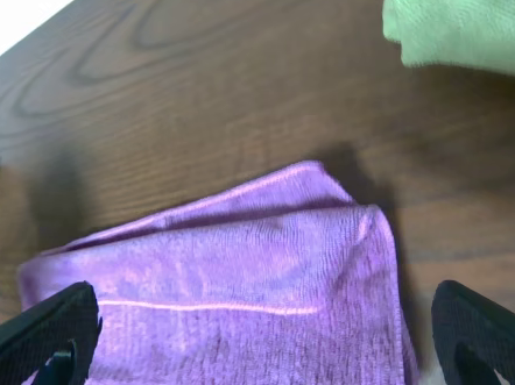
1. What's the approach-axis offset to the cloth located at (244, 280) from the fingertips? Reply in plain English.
Estimated 3.9 inches.
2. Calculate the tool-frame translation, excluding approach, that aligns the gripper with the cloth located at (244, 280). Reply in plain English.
Move the gripper 0.4 inches left and 2.9 inches down.
